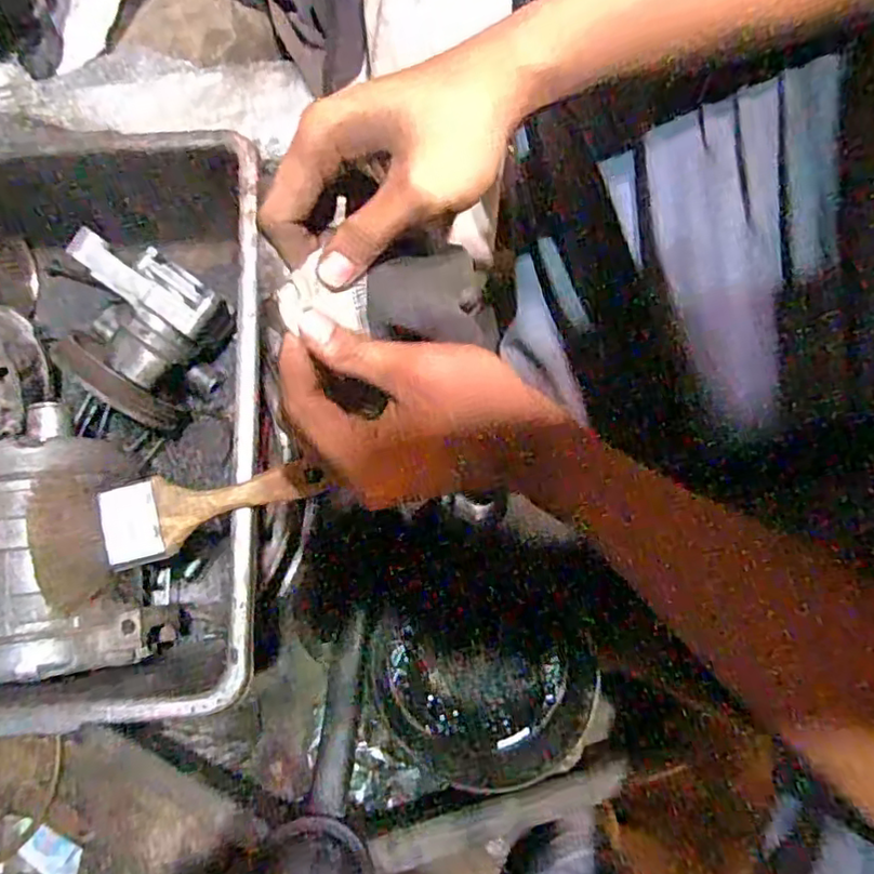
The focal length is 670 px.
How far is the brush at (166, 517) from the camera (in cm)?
40.5
